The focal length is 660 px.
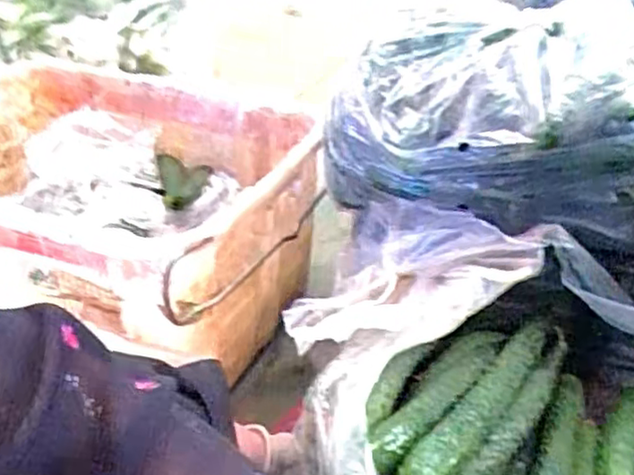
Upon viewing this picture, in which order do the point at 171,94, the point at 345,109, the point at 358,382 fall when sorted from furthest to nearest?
the point at 171,94, the point at 345,109, the point at 358,382

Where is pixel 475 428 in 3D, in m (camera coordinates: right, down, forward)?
(0.143, 0.173, 0.586)

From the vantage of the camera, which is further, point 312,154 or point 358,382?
point 312,154

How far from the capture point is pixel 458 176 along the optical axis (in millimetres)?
736

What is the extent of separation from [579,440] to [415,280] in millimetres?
249

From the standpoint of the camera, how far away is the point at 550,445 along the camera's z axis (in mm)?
654

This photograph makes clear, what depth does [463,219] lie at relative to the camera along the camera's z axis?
747 millimetres

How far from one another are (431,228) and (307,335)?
19.2 cm

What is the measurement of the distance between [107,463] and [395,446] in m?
0.368

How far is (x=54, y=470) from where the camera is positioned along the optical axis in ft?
0.780

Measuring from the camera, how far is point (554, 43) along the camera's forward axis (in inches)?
30.16

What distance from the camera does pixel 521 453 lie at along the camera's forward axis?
0.635 meters

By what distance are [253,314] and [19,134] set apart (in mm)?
607

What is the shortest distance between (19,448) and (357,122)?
1.976 feet

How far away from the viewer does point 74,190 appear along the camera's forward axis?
1121 mm

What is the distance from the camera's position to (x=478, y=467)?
0.592 m

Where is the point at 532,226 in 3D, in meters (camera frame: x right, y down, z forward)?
(0.259, -0.013, 0.771)

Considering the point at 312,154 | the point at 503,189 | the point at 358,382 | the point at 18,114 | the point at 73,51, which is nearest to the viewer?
the point at 358,382

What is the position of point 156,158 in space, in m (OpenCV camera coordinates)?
(-0.275, -0.136, 1.157)

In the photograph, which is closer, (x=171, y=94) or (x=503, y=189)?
(x=503, y=189)

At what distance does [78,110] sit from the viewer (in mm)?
1239

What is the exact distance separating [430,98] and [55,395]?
59.8cm

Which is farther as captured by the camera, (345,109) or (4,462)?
(345,109)
